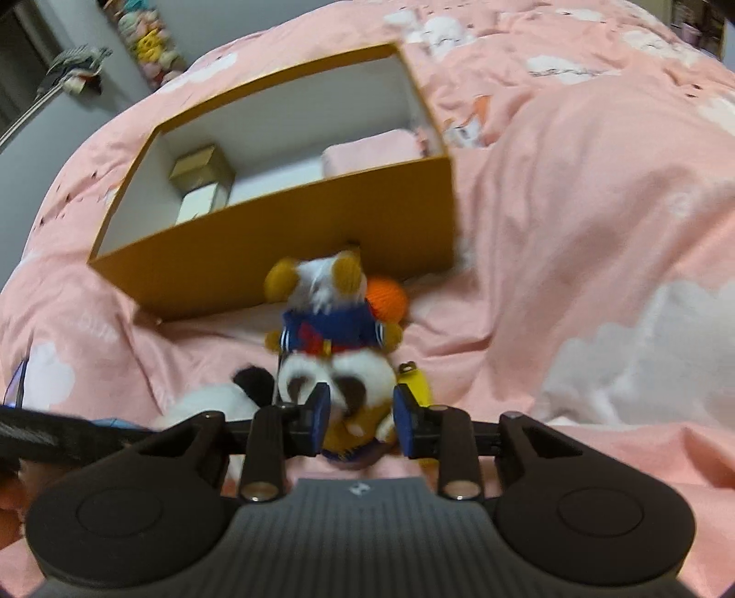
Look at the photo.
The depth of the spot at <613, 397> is 5.1 inches.
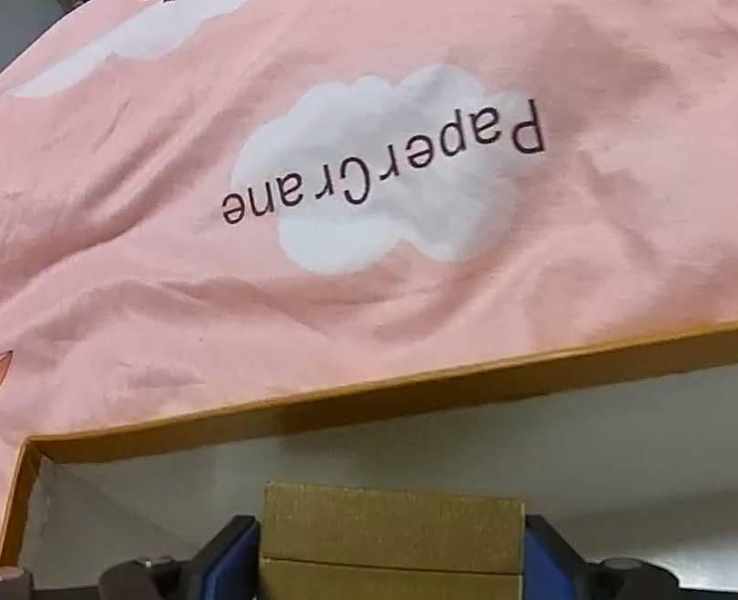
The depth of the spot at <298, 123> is 13.7 inches.
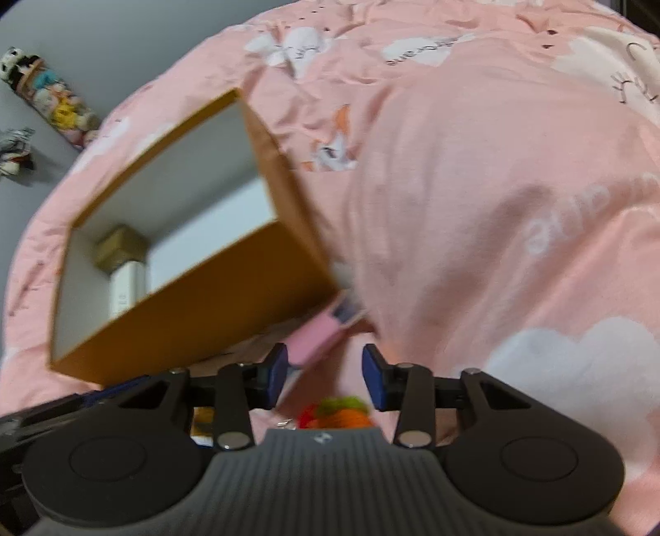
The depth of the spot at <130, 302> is 12.5 inches.
